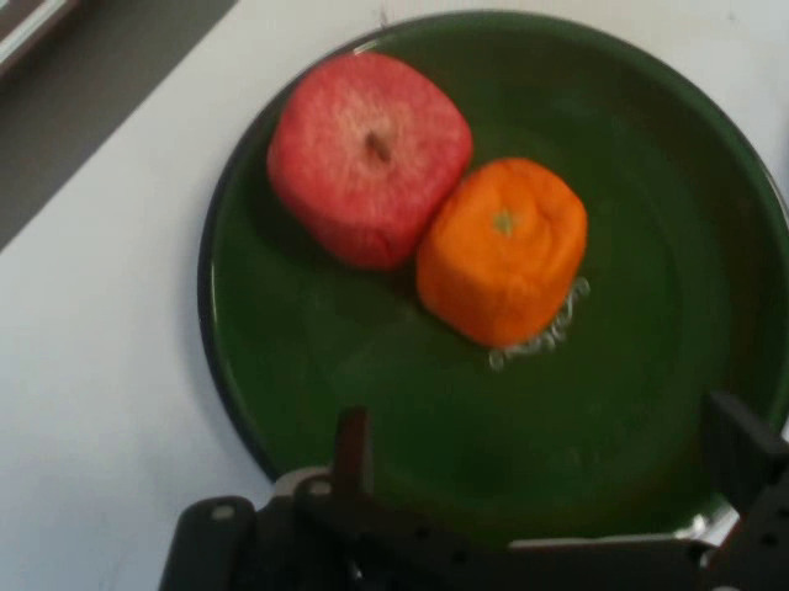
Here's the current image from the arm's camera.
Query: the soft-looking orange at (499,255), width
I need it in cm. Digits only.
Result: 5.5
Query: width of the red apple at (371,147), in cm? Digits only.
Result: 6.3
